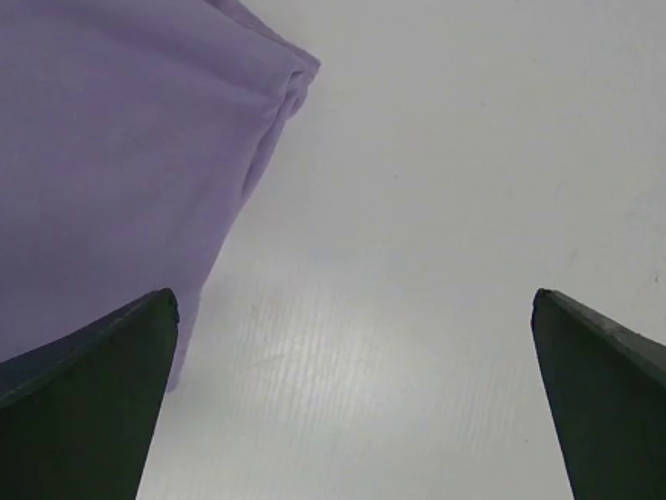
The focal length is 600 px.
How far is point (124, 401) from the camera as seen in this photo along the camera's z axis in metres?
0.12

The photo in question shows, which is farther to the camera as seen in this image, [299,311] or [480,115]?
[480,115]

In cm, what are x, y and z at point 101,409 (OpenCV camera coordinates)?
(-4.1, 2.8, 10.8)

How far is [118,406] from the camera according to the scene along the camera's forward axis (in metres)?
0.12

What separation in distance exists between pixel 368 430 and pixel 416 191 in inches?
5.59

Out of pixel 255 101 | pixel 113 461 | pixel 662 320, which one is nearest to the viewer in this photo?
pixel 113 461

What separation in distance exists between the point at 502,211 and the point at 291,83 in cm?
16.0

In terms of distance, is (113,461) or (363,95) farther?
(363,95)

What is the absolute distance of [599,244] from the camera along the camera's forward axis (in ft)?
1.33

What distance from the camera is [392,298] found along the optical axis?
1.147 ft

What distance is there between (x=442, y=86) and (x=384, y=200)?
0.09m

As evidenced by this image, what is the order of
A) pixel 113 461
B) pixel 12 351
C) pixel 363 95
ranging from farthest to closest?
pixel 363 95, pixel 12 351, pixel 113 461

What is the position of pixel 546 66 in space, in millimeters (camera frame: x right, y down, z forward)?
(147, -127, 402)

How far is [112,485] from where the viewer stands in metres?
0.11

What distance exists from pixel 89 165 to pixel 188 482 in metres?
0.16

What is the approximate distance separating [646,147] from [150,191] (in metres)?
0.35

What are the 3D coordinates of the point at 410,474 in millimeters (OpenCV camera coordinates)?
(45, 129, 345)

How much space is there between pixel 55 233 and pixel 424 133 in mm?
213

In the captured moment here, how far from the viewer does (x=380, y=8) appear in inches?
14.19

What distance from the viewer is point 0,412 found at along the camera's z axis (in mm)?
79

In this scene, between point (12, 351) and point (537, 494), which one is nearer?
point (12, 351)

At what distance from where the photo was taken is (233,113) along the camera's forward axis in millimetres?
304

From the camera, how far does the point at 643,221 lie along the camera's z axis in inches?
16.54
